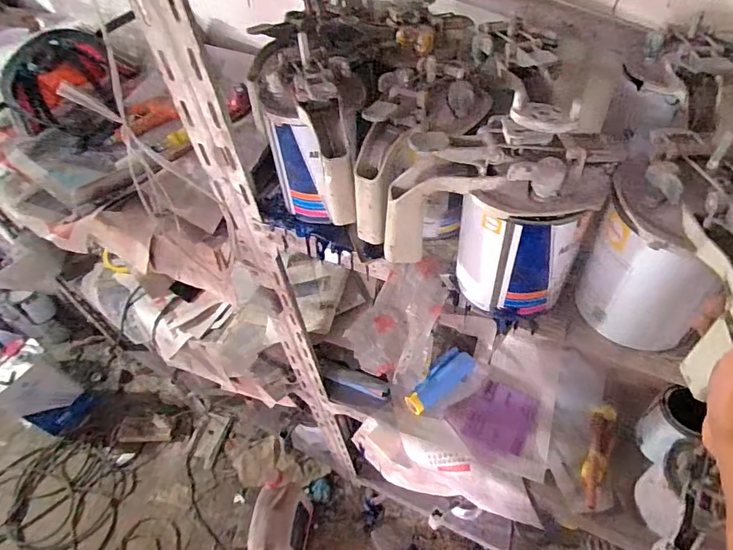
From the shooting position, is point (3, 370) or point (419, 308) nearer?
point (419, 308)

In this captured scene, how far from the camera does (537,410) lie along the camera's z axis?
87.2cm

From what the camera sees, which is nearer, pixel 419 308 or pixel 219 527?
pixel 419 308

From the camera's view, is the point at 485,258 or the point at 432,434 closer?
the point at 485,258

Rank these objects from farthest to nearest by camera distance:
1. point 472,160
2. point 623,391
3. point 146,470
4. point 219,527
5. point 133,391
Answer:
point 133,391 → point 146,470 → point 219,527 → point 623,391 → point 472,160

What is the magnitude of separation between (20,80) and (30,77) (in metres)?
0.021

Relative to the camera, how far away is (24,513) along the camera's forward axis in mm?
1456

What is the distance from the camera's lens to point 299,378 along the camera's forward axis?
36.86 inches

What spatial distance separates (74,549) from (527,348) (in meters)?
1.464

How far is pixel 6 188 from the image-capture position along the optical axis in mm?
756

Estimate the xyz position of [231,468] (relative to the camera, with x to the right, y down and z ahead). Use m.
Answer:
(-0.443, 0.643, 1.516)

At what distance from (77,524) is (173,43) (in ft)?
5.154

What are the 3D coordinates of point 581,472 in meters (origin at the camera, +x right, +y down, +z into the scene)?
(0.388, 0.353, 0.778)

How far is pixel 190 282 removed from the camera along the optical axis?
81.5 centimetres

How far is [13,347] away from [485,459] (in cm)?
157.1

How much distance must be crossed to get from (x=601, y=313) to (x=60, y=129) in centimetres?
96.4

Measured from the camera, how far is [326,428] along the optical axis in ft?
3.625

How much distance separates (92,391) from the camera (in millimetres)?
1705

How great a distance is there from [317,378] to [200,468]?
2.845ft

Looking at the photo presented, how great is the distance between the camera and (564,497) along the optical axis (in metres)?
0.767

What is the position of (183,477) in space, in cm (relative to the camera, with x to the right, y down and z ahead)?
(-58.9, 65.8, 149.3)

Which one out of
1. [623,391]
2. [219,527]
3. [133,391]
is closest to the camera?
[623,391]

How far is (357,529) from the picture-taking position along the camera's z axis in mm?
1354
